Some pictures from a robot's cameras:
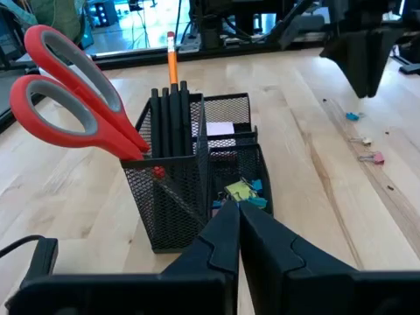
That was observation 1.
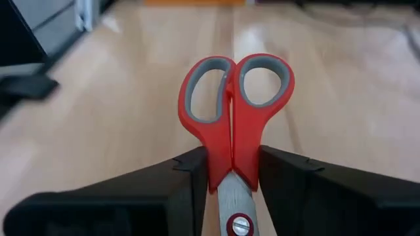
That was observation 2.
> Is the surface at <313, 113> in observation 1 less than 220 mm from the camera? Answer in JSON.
{"value": false}
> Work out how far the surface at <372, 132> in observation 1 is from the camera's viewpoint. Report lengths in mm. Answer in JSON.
{"value_mm": 364}
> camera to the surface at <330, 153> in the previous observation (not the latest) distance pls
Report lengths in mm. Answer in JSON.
{"value_mm": 340}
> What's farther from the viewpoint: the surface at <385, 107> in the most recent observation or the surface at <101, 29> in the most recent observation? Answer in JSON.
{"value": "surface at <101, 29> in the most recent observation"}
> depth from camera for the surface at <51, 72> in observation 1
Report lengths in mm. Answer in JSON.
{"value_mm": 163}
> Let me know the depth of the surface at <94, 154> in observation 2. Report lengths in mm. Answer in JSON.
{"value_mm": 151}
